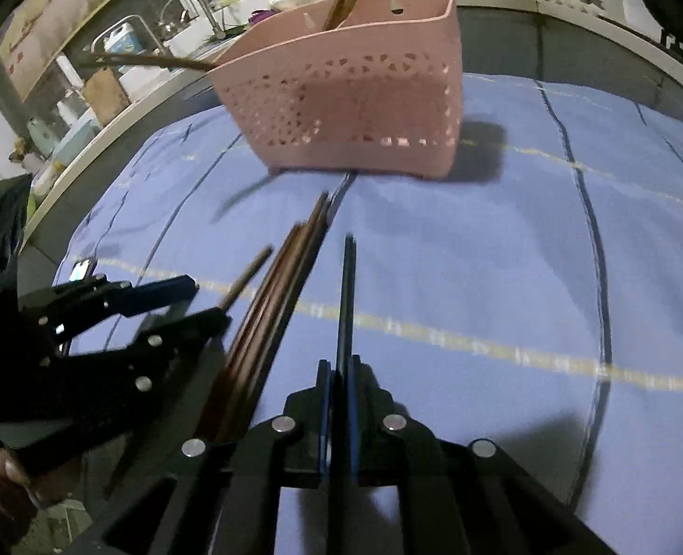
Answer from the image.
Of point (303, 127) and point (190, 206), the one nearer the lens is point (303, 127).
When point (457, 373) and point (325, 227) are compared by camera distance, the farther is point (325, 227).
The distance between the lens and point (191, 368) is 15.2 cm.
Between point (493, 112) and point (375, 373), the one closer to the camera is point (375, 373).
